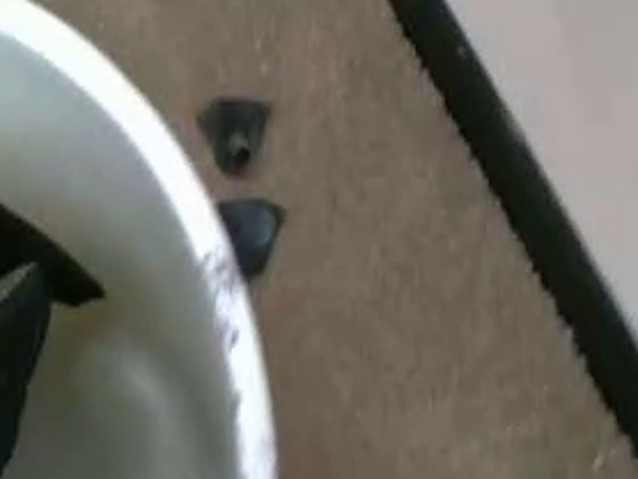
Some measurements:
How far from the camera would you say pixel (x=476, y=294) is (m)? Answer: 0.505m.
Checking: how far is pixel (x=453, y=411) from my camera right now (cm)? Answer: The depth is 48.8cm.
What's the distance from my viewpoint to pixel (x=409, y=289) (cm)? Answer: Its depth is about 50.2cm.
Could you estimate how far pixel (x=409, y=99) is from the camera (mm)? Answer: Close to 533mm.
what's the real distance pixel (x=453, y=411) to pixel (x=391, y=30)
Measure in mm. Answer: 207mm or so.
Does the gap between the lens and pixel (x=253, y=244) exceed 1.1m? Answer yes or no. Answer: no
